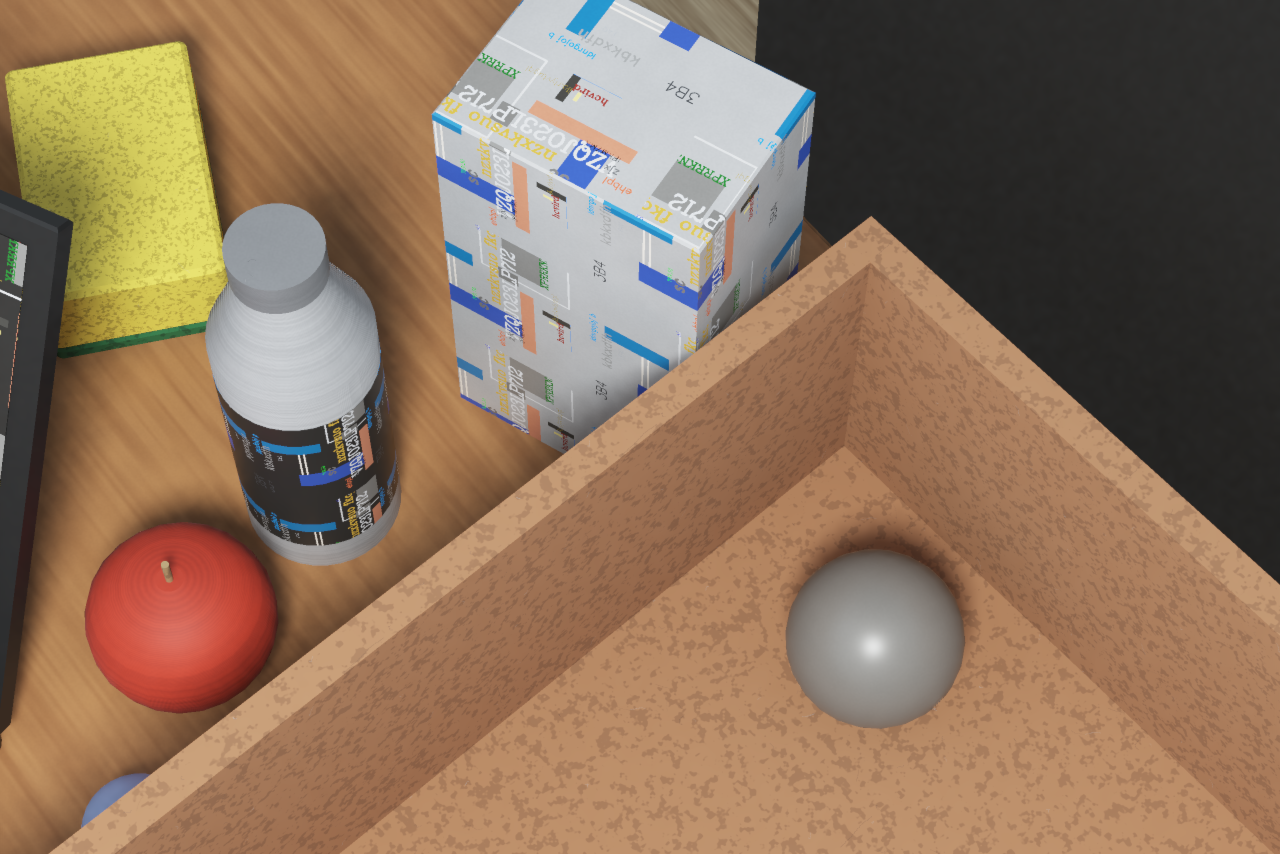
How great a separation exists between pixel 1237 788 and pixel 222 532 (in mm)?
330

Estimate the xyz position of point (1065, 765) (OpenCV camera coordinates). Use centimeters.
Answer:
(13.7, 10.9, 90.6)

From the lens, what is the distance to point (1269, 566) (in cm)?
150.5

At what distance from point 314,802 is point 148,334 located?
21.0 cm

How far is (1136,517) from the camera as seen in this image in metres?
0.825

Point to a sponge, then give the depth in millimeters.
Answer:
(123,192), 968 millimeters

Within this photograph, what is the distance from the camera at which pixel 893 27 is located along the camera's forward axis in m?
1.513

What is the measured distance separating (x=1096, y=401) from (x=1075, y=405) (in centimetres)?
73.8

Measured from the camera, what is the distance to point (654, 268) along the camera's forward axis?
825mm

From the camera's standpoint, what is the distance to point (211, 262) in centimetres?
95.4

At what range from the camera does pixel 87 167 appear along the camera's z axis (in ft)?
3.191

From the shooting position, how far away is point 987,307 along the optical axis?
1610 mm

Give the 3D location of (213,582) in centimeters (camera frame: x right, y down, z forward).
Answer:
(-13.3, 4.8, 88.0)

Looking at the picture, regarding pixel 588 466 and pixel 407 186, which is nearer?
pixel 588 466

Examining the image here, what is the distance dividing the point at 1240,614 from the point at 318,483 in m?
0.288

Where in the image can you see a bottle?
[302,391]

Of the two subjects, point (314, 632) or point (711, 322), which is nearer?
point (711, 322)

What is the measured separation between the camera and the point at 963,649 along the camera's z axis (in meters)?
0.890

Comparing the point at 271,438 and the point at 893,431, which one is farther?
the point at 893,431
